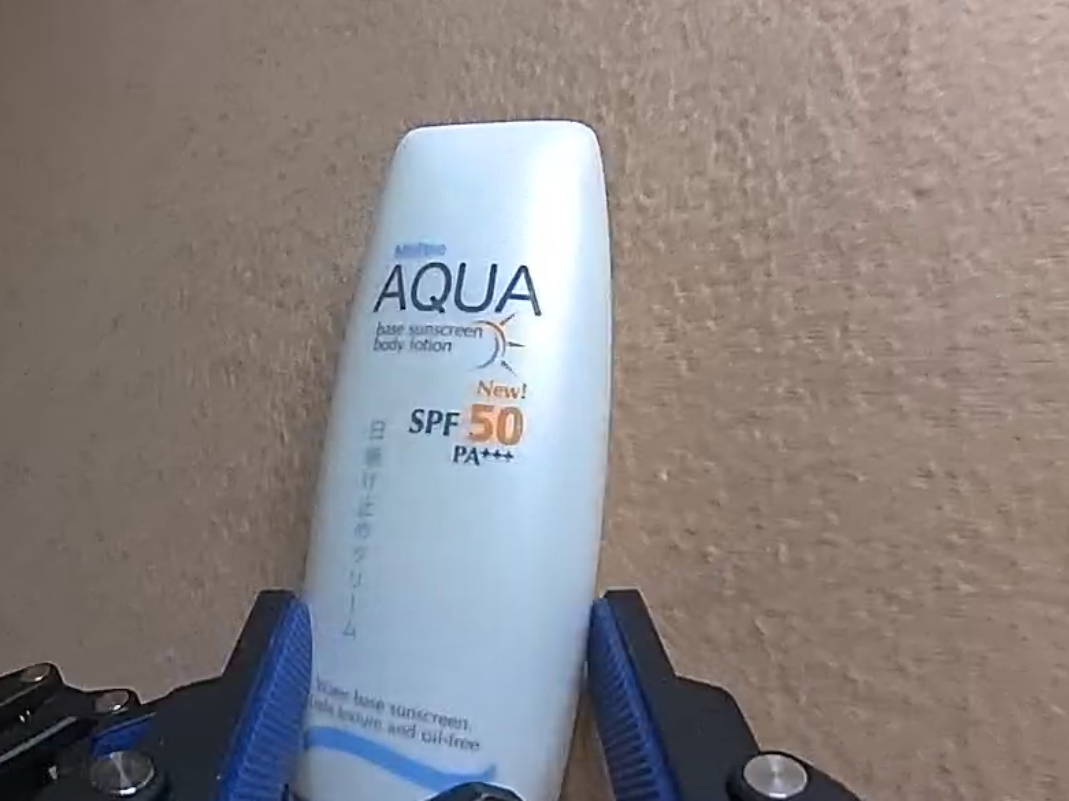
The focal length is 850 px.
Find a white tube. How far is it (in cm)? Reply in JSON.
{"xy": [467, 437], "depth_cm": 12.0}
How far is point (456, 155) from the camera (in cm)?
13.6
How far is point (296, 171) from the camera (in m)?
0.195
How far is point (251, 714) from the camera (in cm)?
9.2
